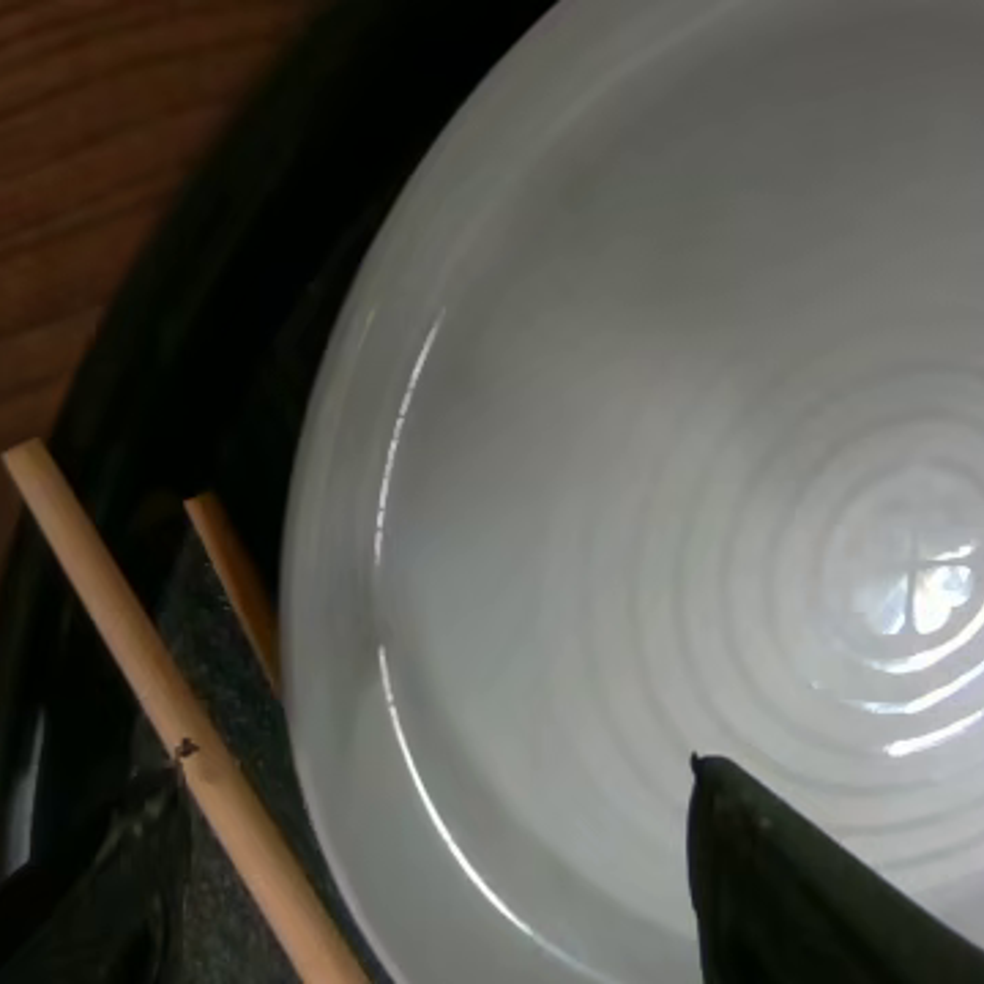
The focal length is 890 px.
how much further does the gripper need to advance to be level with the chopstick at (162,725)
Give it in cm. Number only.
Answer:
1.0
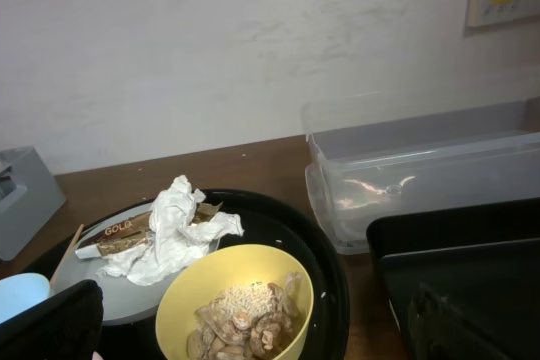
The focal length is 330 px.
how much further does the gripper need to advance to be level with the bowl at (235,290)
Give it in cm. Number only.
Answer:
15.1
